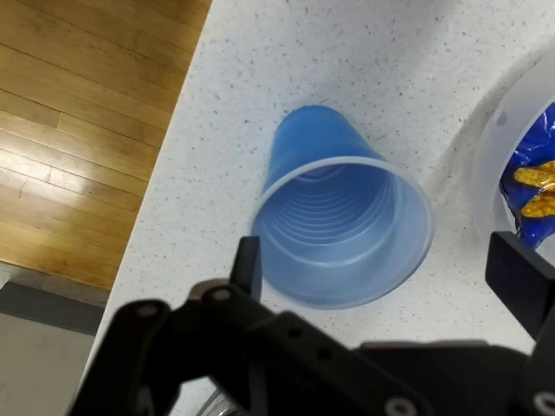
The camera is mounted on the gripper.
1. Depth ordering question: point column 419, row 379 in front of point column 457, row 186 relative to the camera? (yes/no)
Yes
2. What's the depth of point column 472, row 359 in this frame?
0.091 metres
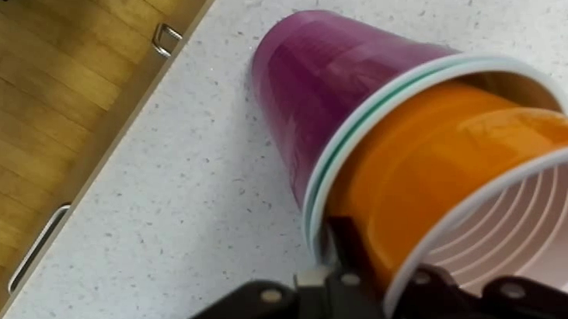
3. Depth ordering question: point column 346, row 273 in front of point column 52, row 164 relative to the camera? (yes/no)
Yes
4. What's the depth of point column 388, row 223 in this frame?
0.135 metres
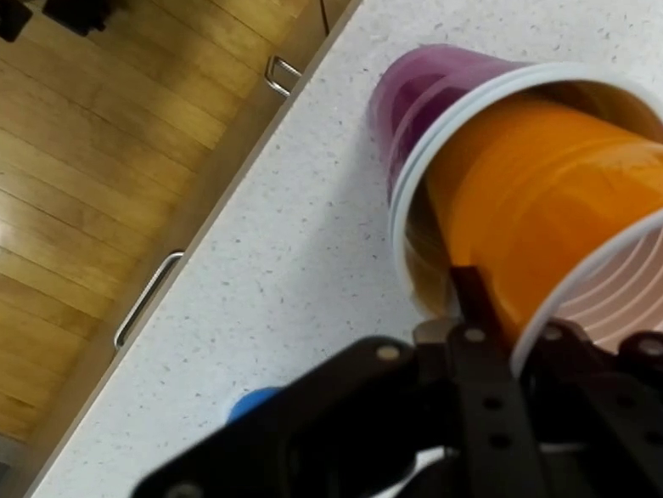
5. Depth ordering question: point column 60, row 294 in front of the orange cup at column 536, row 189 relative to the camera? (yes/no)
No
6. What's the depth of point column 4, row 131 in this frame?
1.211 metres
